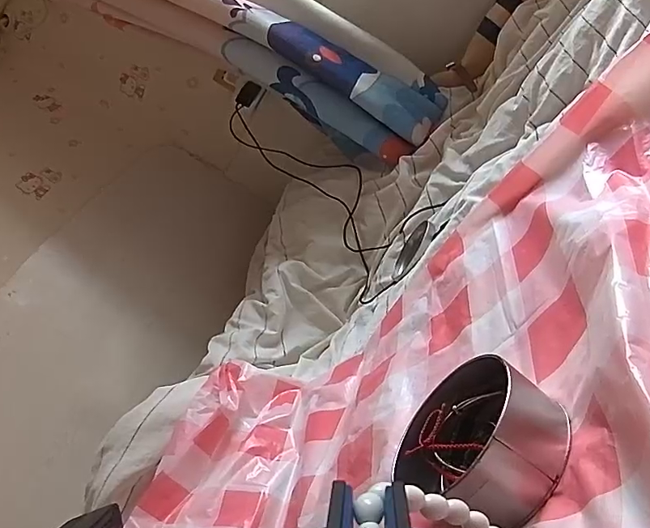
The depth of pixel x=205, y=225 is 130.2 centimeters.
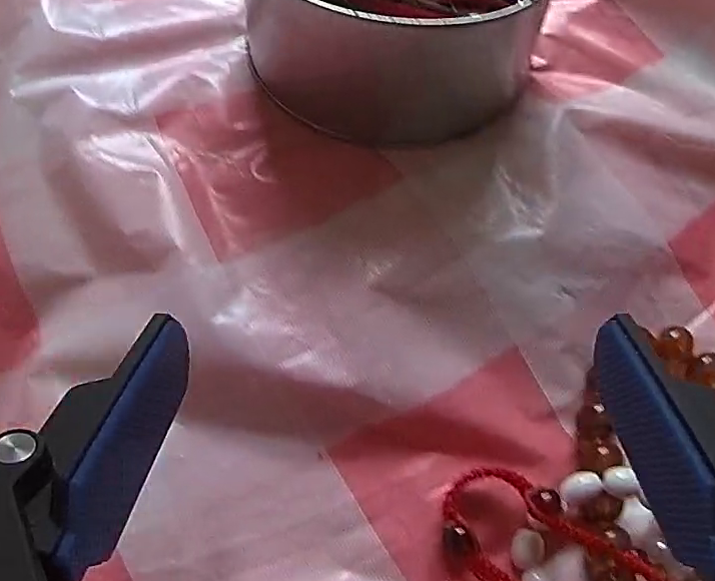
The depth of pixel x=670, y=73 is 18.6 centimeters.
